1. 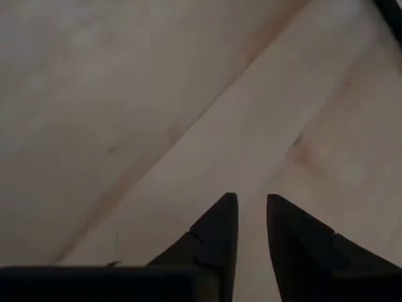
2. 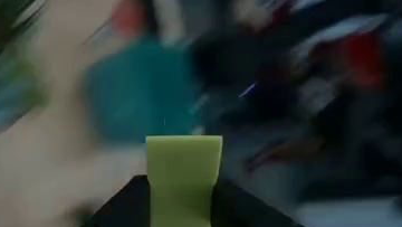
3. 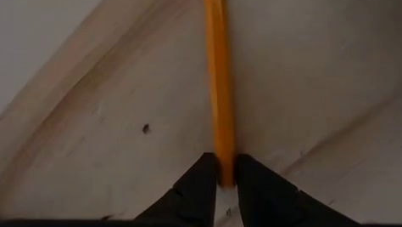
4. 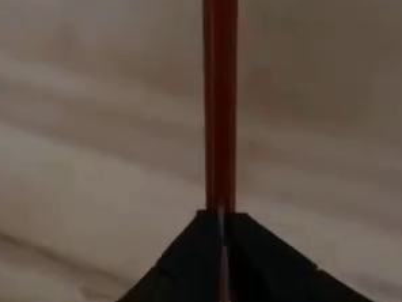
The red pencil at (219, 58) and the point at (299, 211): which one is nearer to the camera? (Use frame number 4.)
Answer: the red pencil at (219, 58)
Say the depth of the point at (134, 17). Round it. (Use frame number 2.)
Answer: 66 cm
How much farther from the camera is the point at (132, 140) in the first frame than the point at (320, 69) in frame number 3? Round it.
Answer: 6 cm
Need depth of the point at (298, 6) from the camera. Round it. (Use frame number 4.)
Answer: 11 cm
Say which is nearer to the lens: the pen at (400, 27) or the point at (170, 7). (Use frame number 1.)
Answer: the point at (170, 7)
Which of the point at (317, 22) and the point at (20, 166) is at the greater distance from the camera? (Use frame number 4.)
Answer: the point at (20, 166)
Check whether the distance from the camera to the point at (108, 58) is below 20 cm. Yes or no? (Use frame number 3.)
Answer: yes
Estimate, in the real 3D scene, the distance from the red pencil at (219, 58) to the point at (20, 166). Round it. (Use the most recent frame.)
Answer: 8 cm
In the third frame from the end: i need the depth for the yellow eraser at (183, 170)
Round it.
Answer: 10 cm
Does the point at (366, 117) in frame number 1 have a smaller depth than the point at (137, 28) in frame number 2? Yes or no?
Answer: yes
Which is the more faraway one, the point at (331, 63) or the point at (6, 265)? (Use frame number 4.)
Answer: the point at (6, 265)
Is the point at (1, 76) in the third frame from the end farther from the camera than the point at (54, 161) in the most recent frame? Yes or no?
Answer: yes
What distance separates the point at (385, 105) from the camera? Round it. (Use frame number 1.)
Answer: 18 cm
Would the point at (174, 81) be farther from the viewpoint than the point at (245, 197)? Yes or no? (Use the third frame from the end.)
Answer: yes
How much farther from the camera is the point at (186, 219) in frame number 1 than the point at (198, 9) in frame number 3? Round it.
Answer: 6 cm
